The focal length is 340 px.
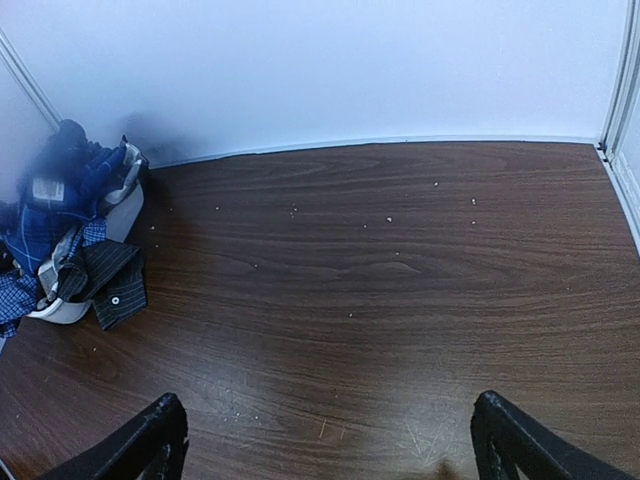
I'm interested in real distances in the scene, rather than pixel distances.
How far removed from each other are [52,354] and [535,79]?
90.1 cm

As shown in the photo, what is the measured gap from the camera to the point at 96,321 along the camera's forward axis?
17.87 inches

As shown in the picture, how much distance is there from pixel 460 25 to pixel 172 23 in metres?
0.45

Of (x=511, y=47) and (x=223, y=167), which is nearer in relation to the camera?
(x=511, y=47)

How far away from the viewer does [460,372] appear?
0.29 meters

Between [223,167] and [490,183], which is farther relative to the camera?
[223,167]

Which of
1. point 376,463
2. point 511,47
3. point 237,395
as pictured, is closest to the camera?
point 376,463

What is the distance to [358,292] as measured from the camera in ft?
1.22

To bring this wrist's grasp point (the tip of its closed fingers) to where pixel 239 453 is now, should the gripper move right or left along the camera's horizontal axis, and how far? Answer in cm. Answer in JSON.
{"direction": "left", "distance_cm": 8.8}

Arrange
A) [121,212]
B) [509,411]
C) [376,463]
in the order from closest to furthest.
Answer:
[509,411], [376,463], [121,212]

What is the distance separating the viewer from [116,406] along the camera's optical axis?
351 millimetres

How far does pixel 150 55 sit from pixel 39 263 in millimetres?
409

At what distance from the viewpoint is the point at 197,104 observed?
574mm

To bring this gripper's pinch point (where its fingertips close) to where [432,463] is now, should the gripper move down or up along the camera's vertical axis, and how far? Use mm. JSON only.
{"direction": "down", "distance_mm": 143}

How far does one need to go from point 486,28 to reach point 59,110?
0.94m

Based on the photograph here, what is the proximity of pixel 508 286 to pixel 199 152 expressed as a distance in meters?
0.62

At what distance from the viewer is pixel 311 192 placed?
49.6cm

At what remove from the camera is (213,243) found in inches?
19.18

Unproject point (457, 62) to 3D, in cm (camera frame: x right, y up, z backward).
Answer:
(18.9, 25.0, -41.4)

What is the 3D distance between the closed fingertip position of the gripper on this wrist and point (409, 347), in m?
0.25

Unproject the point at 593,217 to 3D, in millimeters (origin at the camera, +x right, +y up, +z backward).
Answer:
(342, 26, -338)

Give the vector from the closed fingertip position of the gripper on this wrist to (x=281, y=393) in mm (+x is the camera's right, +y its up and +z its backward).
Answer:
(-46, -104, -229)

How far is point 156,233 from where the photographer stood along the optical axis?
1.788 ft

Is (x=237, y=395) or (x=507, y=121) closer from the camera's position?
(x=237, y=395)

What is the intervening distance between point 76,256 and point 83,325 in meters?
0.12

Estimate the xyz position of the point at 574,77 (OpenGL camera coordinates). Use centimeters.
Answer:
(36.8, 23.7, -36.6)

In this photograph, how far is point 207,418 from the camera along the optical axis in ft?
1.05
